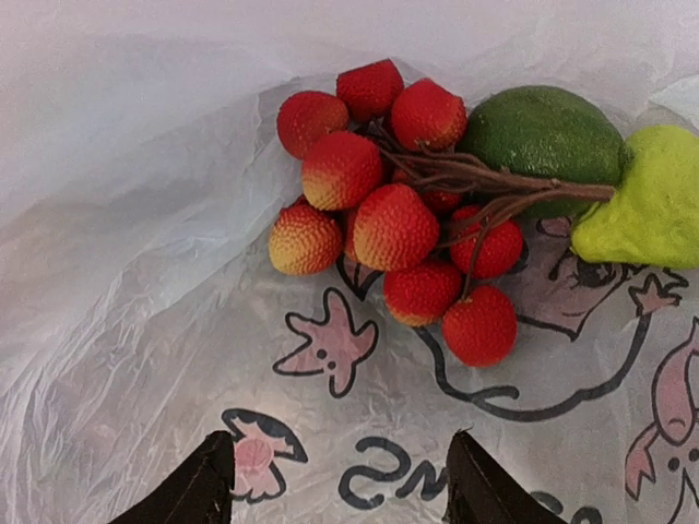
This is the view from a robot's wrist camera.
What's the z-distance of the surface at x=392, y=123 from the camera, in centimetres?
The camera's distance to the surface at x=392, y=123 comes out to 17.5 centimetres.

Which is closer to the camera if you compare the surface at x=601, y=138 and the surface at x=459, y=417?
Of the surface at x=601, y=138 and the surface at x=459, y=417, nearest the camera position is the surface at x=601, y=138.

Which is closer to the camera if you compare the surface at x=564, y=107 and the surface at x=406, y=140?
Comparing the surface at x=564, y=107 and the surface at x=406, y=140, the smaller distance from the camera belongs to the surface at x=564, y=107.

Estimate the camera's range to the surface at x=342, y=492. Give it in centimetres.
The surface at x=342, y=492 has a depth from the camera of 14.2 centimetres.

